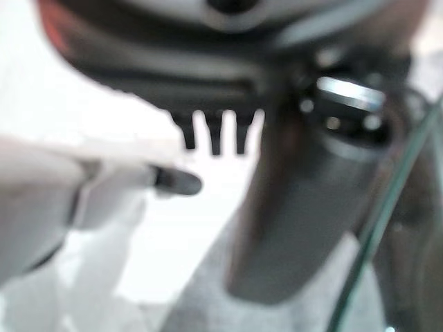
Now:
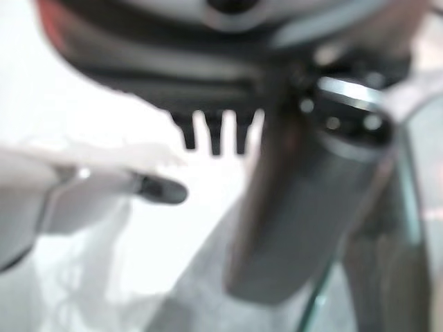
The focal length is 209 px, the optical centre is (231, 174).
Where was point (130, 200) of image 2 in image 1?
[142, 197]
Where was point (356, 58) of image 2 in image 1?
on the gripper
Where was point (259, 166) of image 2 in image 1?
on the gripper
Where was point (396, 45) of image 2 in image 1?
on the gripper
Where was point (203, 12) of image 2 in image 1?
on the gripper
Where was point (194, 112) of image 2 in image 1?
on the gripper
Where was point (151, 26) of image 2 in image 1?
on the gripper
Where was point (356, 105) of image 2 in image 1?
on the gripper
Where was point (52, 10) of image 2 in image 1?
on the gripper
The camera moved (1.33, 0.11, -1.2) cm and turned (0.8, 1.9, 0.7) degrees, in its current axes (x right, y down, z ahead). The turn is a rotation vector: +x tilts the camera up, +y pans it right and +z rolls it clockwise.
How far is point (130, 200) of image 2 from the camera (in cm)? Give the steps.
In image 1: (142, 197)
Lens distortion: small
With the camera's turn undone = (142, 197) rotated by (-0.8, -1.9, -0.7) degrees = (134, 201)
Disparity in x = 134 - 130 = 4 px, too small to triangulate
Estimated depth ~ 42.9 cm
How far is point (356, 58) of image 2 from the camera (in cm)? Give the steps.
In image 1: it moves with the camera, so can't triangulate
Estimated depth ~ 4.9 cm
